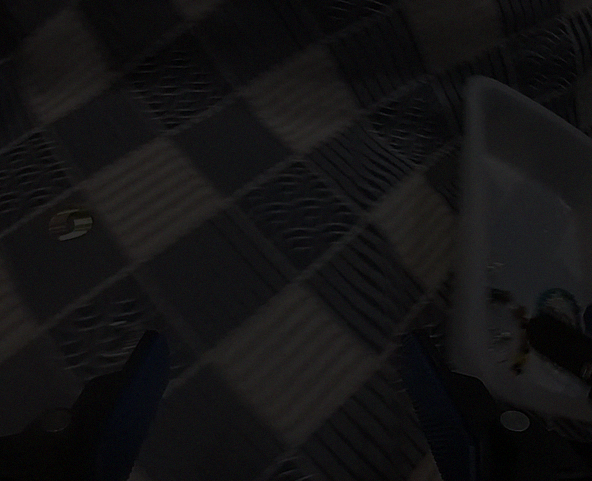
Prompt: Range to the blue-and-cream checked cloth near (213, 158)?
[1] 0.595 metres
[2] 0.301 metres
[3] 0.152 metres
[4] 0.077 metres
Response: 2

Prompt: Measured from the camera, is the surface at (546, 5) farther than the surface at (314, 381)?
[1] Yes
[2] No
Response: 1

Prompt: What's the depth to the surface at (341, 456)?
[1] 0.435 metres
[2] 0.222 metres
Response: 2

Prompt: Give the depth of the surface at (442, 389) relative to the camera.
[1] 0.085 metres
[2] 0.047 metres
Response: 1

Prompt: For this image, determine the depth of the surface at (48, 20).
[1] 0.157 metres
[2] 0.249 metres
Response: 2

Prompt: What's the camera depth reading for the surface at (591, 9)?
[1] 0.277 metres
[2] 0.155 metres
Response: 1

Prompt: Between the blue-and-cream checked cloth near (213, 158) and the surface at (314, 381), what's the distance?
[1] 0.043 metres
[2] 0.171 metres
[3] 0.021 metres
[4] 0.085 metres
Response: 2

